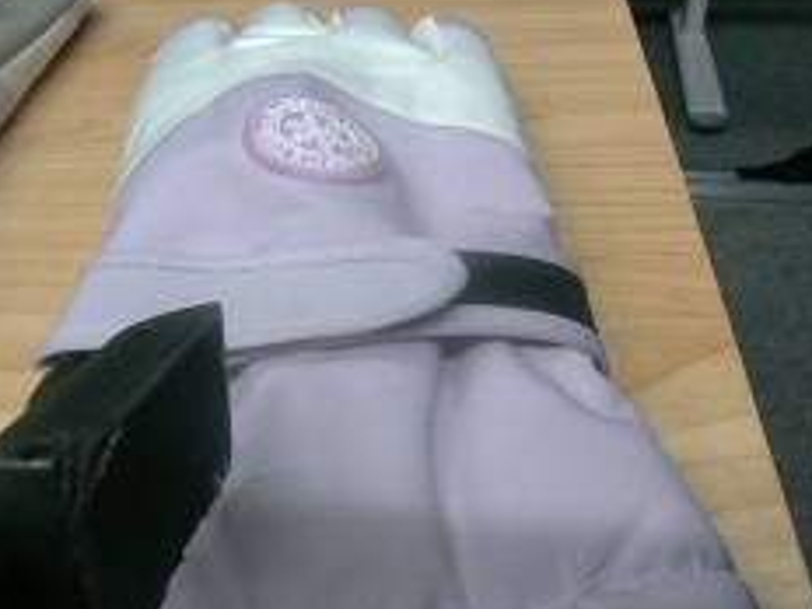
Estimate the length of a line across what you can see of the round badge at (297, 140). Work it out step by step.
Actual size ≈ 2.7 cm
Edges: (246, 140), (372, 140)
Apparent size = 372 − 246 = 126 px
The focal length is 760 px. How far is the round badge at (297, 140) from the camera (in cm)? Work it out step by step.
Depth = focal length × actual size / apparent size = 760 × 2.7 / 126 = 16.3 cm
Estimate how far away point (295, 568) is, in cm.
9.6
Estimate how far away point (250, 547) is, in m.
0.09
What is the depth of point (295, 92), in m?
0.17
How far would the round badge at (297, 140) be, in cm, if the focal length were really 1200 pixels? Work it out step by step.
Depth = focal length × actual size / apparent size = 1200 × 2.7 / 126 = 25.7 cm
